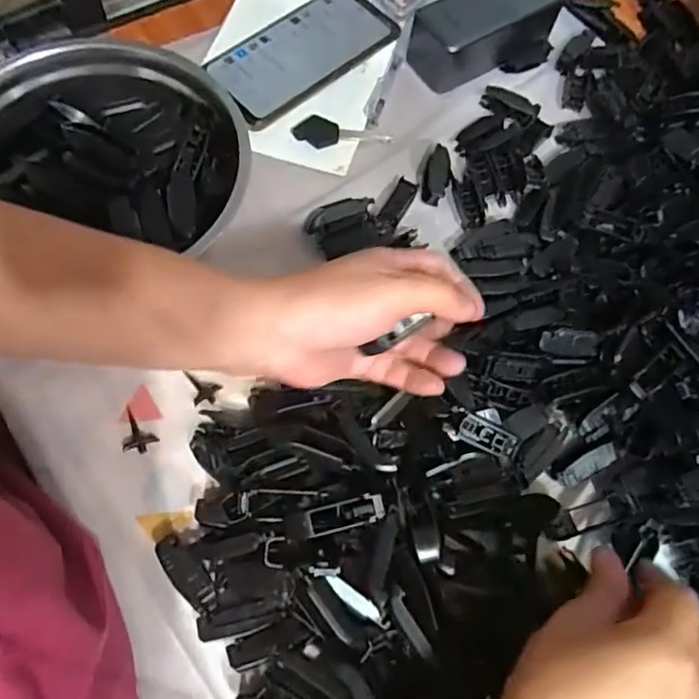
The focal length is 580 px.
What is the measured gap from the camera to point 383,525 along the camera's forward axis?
34.2 cm

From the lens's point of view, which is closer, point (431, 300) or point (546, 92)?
point (431, 300)

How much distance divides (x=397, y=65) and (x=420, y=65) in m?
0.020

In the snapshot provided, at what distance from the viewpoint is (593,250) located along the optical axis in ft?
1.404

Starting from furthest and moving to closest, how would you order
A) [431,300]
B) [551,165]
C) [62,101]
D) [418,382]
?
[551,165] > [62,101] > [418,382] > [431,300]

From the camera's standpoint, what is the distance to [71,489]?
0.367 m

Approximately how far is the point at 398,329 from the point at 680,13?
1.514 ft

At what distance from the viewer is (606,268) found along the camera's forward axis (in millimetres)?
420

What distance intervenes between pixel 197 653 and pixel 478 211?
352 millimetres

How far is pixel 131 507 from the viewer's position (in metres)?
0.361

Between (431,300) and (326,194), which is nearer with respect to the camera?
(431,300)

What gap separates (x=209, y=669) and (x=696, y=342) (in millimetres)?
351

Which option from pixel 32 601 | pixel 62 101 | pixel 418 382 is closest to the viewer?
pixel 32 601

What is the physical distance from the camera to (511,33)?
0.488m

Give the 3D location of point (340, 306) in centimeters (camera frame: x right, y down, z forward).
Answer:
(-0.4, -2.0, 27.4)

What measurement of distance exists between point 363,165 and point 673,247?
23.6cm

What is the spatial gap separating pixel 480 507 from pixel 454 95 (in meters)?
0.343

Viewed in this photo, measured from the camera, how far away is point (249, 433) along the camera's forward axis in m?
0.357

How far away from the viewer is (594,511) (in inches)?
14.84

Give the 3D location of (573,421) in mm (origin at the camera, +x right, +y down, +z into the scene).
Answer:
(148, 48, 388)

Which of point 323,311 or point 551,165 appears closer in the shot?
point 323,311

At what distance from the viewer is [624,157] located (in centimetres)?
45.8

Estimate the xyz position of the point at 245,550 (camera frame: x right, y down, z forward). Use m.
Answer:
(-0.058, 0.112, 0.329)
